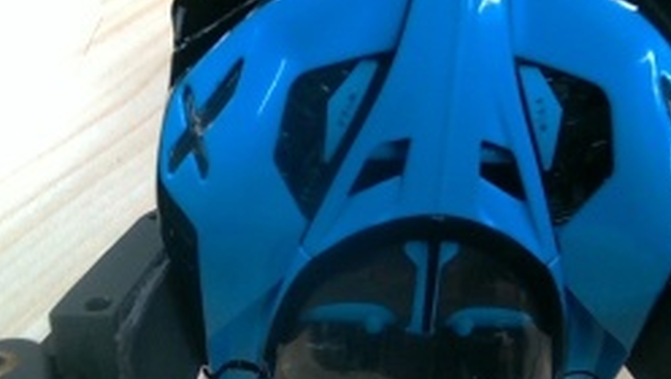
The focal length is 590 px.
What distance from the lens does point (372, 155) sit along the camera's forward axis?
6.3cm

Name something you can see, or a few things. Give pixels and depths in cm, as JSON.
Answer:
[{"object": "blue-black toy", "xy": [434, 209], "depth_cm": 6.3}]

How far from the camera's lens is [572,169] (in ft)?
0.210

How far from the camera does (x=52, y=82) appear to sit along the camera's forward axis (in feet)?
0.858

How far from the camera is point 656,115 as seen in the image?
62 millimetres

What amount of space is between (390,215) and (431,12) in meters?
0.021

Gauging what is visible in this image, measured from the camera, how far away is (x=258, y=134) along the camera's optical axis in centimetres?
6.4

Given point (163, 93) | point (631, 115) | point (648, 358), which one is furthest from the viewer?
point (163, 93)

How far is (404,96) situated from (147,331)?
0.139ft

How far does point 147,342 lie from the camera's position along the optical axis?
0.073 m

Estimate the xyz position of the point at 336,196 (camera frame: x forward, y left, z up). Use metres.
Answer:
(0.065, 0.000, -0.001)

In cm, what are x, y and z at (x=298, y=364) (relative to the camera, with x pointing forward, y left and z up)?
(7.4, 0.5, -2.2)

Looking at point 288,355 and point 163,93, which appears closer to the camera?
point 288,355

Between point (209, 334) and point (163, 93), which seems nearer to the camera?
point (209, 334)

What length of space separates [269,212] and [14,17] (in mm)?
272

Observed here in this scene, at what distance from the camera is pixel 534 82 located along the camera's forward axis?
6.0cm

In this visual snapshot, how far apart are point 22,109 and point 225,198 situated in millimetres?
222

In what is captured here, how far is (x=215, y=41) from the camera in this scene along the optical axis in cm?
6.4
